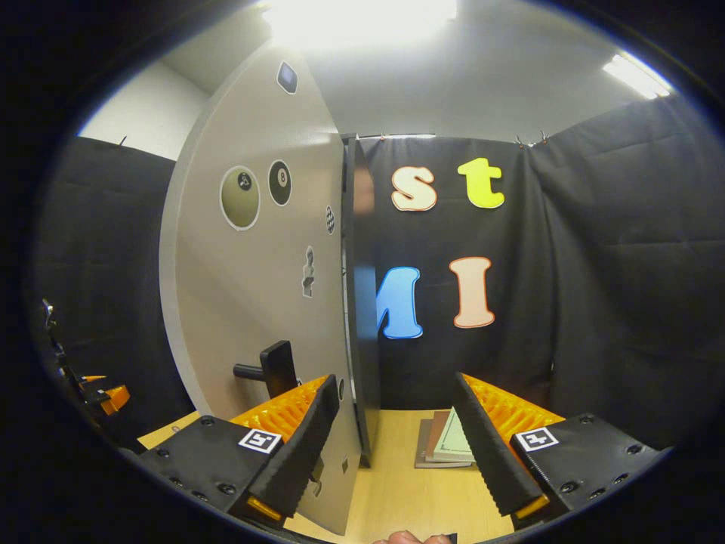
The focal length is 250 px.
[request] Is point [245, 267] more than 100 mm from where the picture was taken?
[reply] Yes
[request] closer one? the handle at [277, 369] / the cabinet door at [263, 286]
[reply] The handle
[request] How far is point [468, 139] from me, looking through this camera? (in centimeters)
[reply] Approx. 93.6 cm
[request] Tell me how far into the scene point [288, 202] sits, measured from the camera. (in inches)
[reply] Approx. 9.7 in
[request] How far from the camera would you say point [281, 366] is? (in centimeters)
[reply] Approx. 15.6 cm
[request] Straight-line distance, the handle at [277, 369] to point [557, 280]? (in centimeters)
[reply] Approx. 91.4 cm
